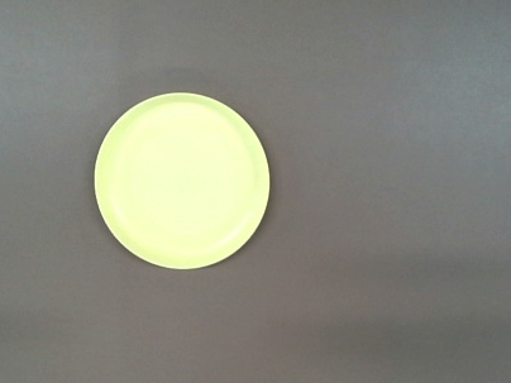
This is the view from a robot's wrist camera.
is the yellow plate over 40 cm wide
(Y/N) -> N
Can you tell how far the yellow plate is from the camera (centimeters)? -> 52.4
